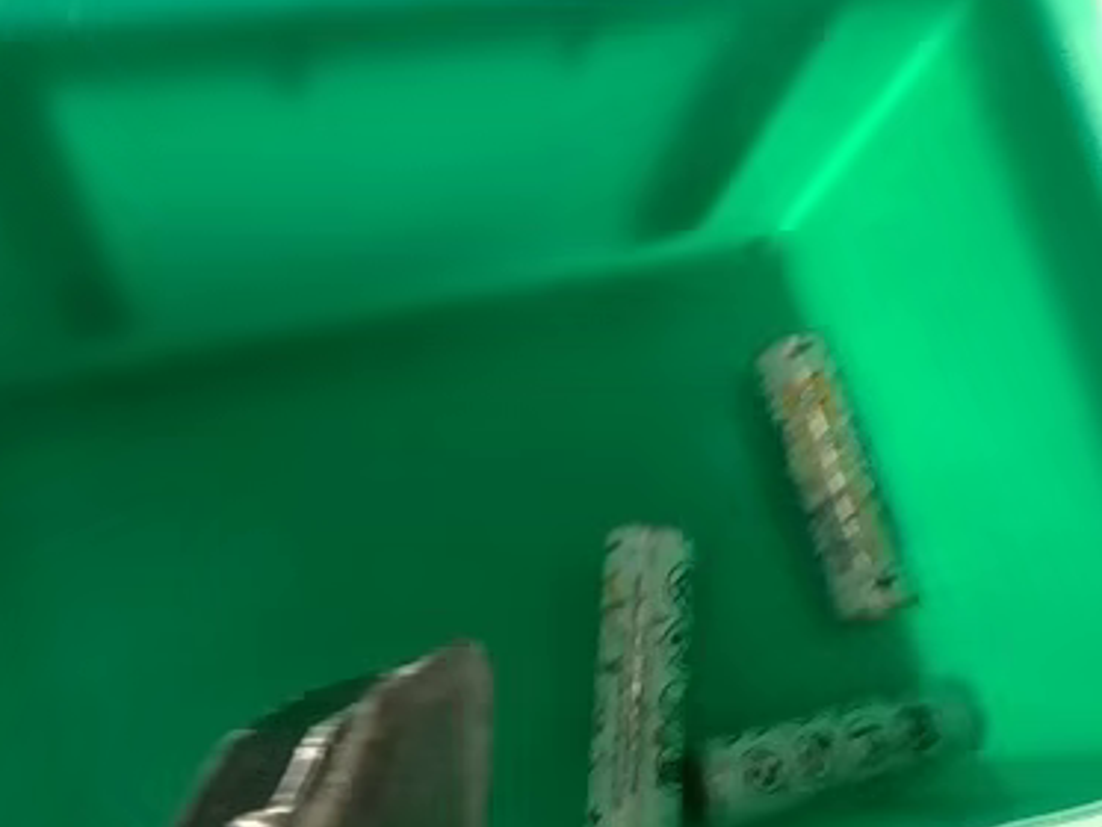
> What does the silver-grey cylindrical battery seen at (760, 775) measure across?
About 1.3 cm, judging by the image.
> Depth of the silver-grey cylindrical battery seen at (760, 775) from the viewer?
I'd estimate 18.3 cm.
